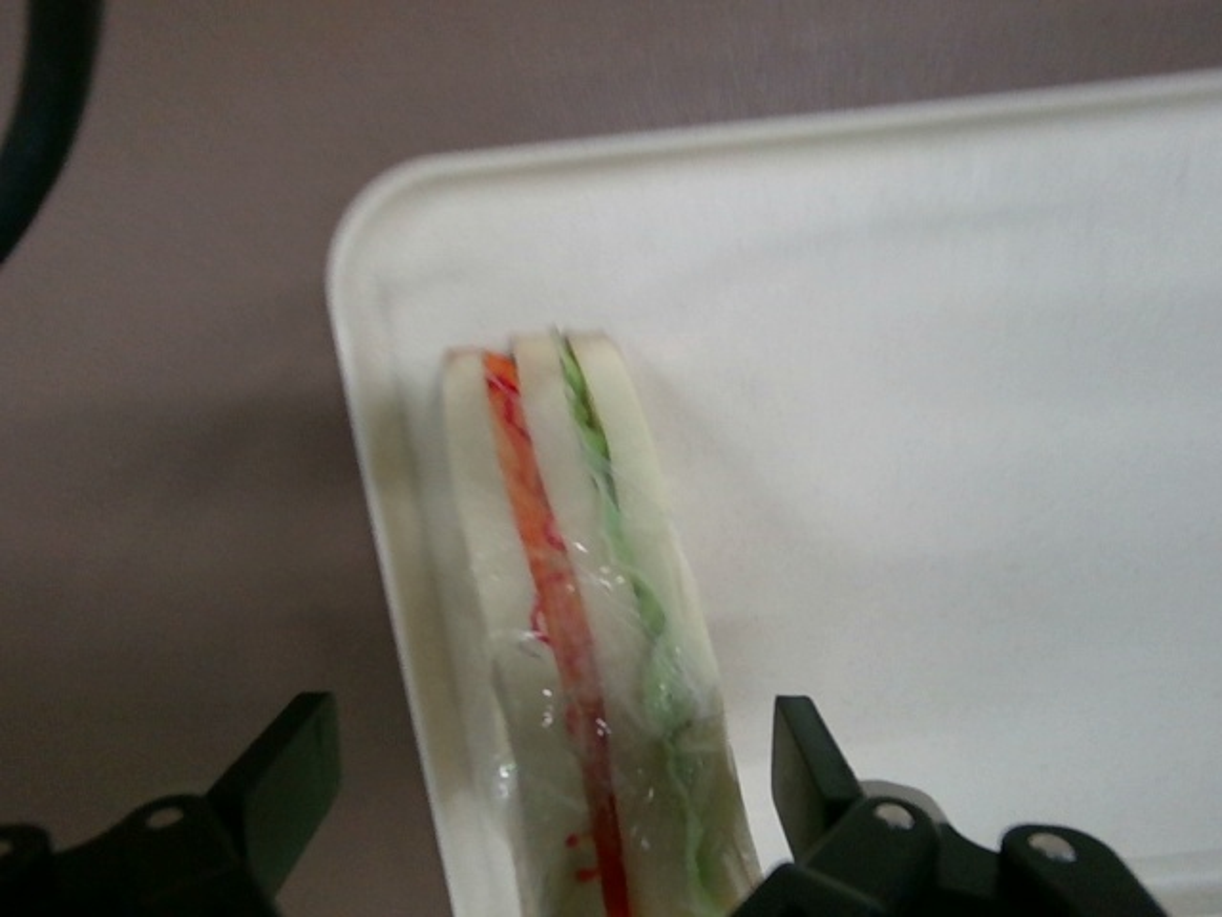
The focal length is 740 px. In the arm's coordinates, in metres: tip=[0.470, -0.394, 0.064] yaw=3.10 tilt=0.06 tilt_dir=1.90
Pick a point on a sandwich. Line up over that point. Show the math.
Sandwich: pixel (583, 669)
Spot straight below the gripper: (561, 705)
Error right in the picture ≈ 0.005 m
Error up in the picture ≈ 0.015 m
Picture right, in the arm's axes = (cos(yaw), sin(yaw)) = (cos(3.10), sin(3.10)) = (-0.999, 0.042)
Picture up, in the arm's axes = (-sin(yaw), cos(yaw)) = (-0.042, -0.999)
Move = error right × picture right + error up × picture up = 0.005 × (-0.999, 0.042) + 0.015 × (-0.042, -0.999) = (-0.006, -0.015) m
Goal = tip + move = (0.470, -0.394) + (-0.006, -0.015) = (0.464, -0.409) m
Distance to move = √((-0.006)² + (-0.015)²) = 0.016 m
Lined up to begin with (within 0.02 m)? 0.016 < 0.02, so yes
